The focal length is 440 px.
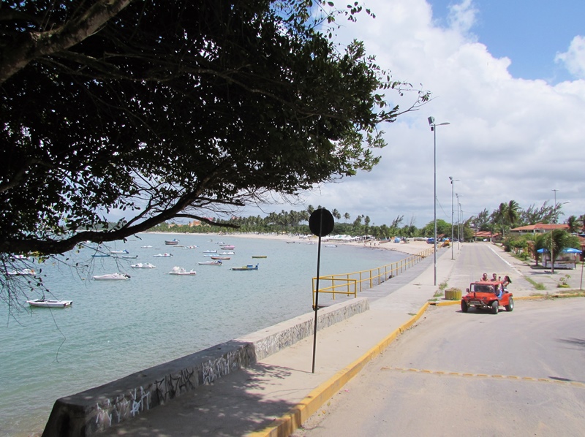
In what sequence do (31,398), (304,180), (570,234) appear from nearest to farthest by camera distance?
(304,180) → (31,398) → (570,234)

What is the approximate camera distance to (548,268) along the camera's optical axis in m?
43.4

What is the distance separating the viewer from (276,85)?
5.48 m

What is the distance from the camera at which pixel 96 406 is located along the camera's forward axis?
4551 mm

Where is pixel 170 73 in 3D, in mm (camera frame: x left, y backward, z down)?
(1511, -5383, -1791)

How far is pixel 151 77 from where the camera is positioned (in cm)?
486

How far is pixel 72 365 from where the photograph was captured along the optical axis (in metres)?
14.9

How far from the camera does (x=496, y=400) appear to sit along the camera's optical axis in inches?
263

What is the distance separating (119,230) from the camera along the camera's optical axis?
253 inches

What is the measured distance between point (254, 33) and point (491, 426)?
5790 mm

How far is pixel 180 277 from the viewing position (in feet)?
150

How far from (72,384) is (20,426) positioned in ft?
10.2

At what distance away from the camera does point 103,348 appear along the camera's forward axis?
17062 mm

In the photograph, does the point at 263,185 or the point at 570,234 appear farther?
the point at 570,234

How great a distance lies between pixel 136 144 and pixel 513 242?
7796cm

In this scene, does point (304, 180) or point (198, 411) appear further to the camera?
point (304, 180)

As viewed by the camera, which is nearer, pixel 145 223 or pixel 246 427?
pixel 246 427

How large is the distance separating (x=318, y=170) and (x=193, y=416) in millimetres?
4447

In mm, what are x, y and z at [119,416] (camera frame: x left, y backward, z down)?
(1923, -4852, 2208)

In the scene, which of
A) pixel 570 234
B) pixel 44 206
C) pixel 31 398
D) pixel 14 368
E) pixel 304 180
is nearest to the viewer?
pixel 44 206

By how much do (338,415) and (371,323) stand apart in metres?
7.24

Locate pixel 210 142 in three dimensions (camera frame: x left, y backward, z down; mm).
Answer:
(1217, -6453, -1130)

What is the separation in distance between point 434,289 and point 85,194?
73.5 ft
